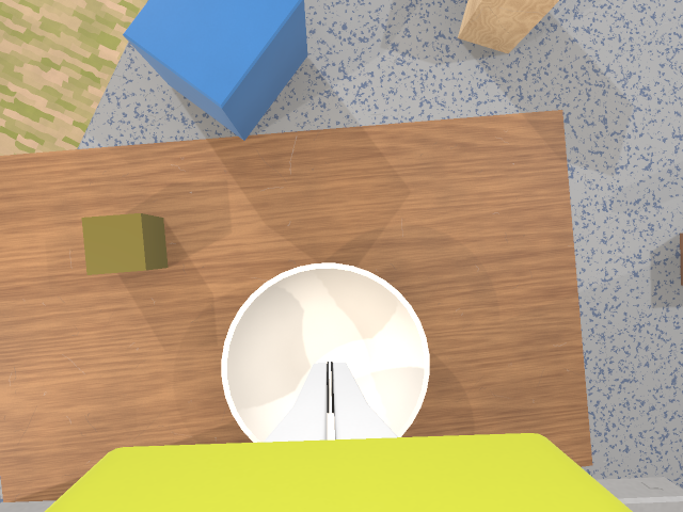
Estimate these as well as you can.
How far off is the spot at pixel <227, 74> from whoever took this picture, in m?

It's about 0.187 m away.

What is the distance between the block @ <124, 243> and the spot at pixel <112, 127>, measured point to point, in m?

Close to 0.081 m.

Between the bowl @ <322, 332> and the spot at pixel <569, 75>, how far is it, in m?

Straight line: 0.228 m.

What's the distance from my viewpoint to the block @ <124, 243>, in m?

The camera is 0.213 m from the block @ <124, 243>.

